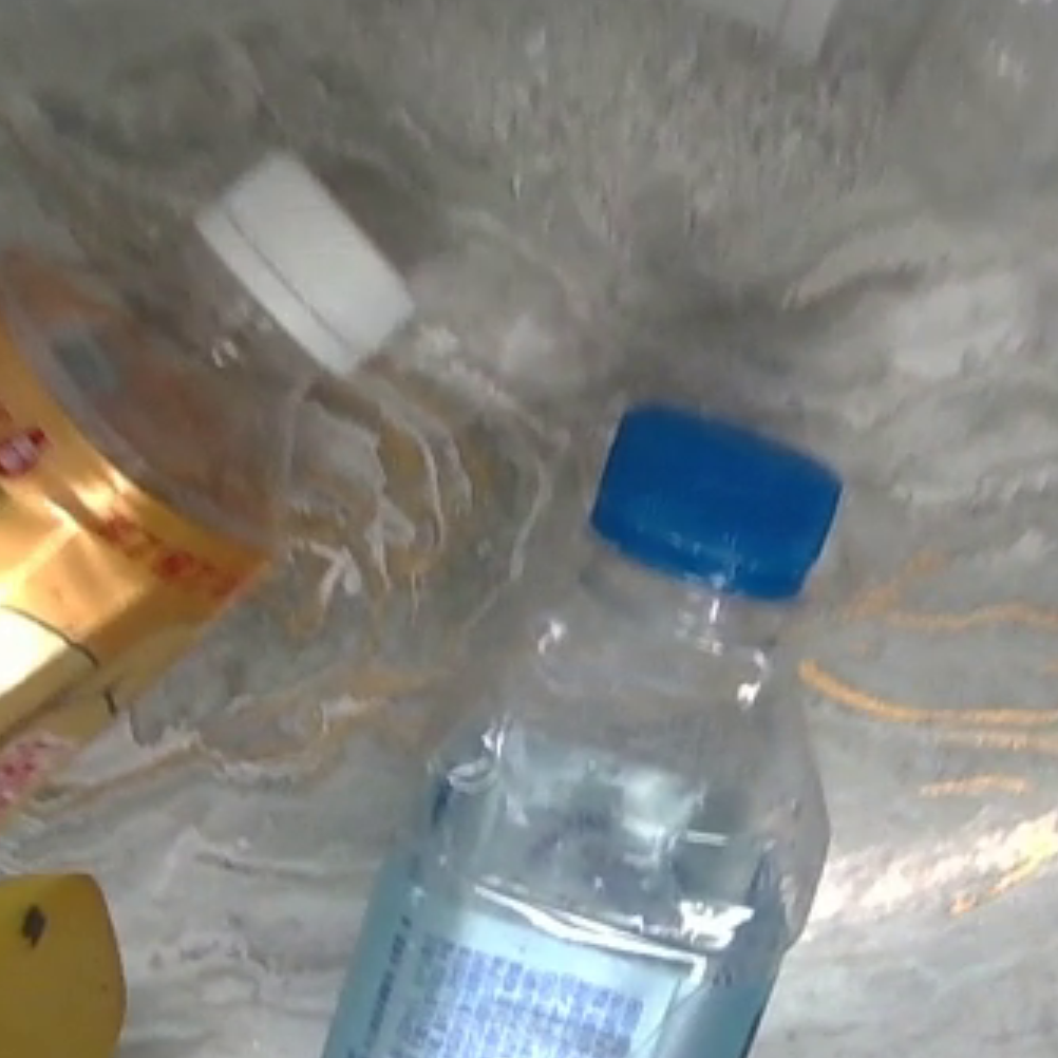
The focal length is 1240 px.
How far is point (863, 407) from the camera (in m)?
0.198
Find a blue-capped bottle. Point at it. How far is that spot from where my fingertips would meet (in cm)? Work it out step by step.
Where the fingertips would meet: at (677, 926), depth ≈ 9.3 cm
Blue-capped bottle: at (590, 898), depth ≈ 15.4 cm
Ahead = object depth − fingertip depth = 15.4 − 9.3 = 6.1 cm
Right of the fingertips ≈ -1.0 cm
Down from the fingertips ≈ 2.0 cm
Distance = √(ahead² + right² + down²) = √(6.1² + (-1.0)² + 2.0²) = 6.5 cm
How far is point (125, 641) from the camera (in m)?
0.164
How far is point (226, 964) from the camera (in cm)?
21.9
